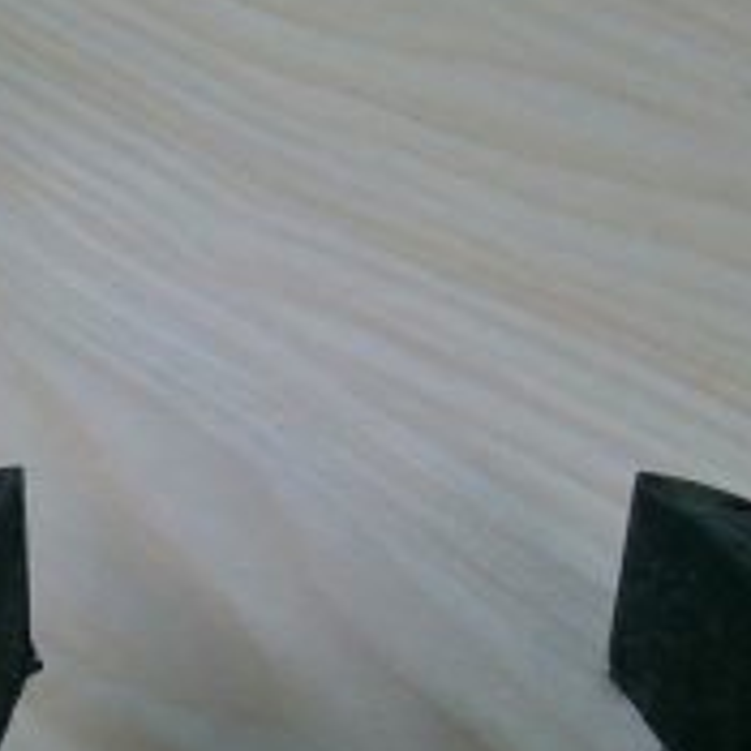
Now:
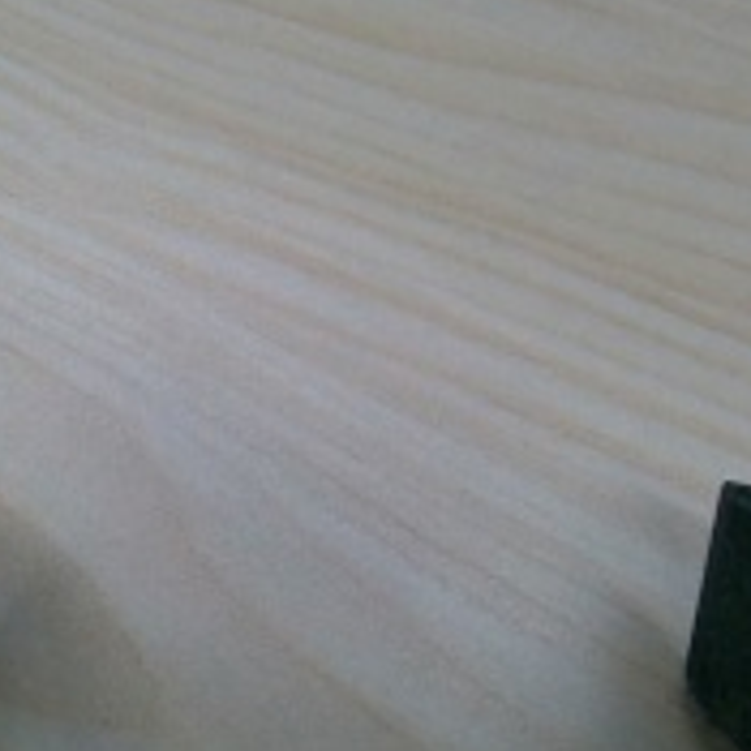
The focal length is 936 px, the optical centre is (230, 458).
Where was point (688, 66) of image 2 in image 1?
[746, 168]
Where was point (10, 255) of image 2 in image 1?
[158, 322]
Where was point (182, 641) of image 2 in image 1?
[300, 655]
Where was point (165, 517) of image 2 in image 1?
[286, 553]
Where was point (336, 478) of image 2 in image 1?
[426, 527]
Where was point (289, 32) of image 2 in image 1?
[395, 125]
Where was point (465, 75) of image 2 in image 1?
[548, 171]
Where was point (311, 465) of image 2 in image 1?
[405, 515]
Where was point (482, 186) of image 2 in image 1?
[558, 275]
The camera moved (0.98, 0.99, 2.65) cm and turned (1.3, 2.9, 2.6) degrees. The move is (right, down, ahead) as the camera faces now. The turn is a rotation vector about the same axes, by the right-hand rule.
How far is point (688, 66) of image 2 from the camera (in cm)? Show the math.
Match in image 1: (746, 168)
Lens distortion: small
Without the rotation = (746, 168) rotated by (-1.3, -2.9, -2.6) degrees = (670, 177)
Disparity in y = 177 - 66 = 111 px
Pixels from centre = 177 - 458 = -281 px
Depth = (focal length * move down - pixels from centre * move ahead) / disparity = (936 * 0.99 - (-281) * 2.65) / 111 = (926.64 - (-744.65)) / 111 = 1671.29 / 111 = 15.1 cm
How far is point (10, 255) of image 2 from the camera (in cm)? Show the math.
Match in image 1: (158, 322)
Lens distortion: small
Without the rotation = (158, 322) rotated by (-1.3, -2.9, -2.6) degrees = (105, 347)
Disparity in x = 105 - 10 = 95 px
Pixels from centre = 105 - 230 = -125 px
Depth = (focal length * move right - pixels from centre * move ahead) / disparity = (936 * 0.98 - (-125) * 2.65) / 95 = (917.28 - (-331.25)) / 95 = 1248.53 / 95 = 13.1 cm
